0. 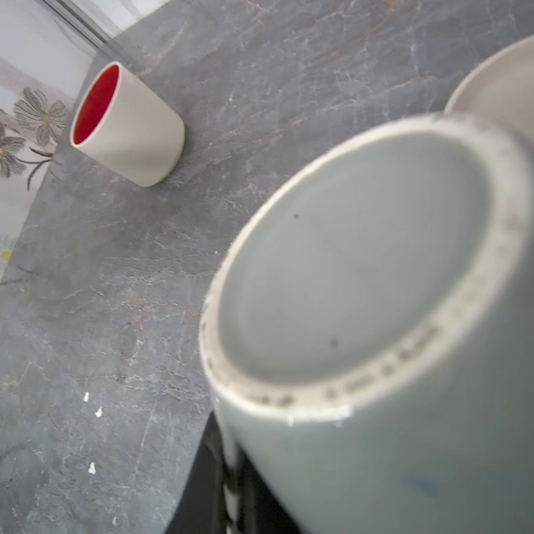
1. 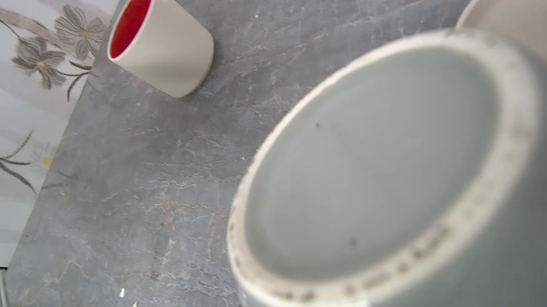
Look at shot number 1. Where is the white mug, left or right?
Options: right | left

left

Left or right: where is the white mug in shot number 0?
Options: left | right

left

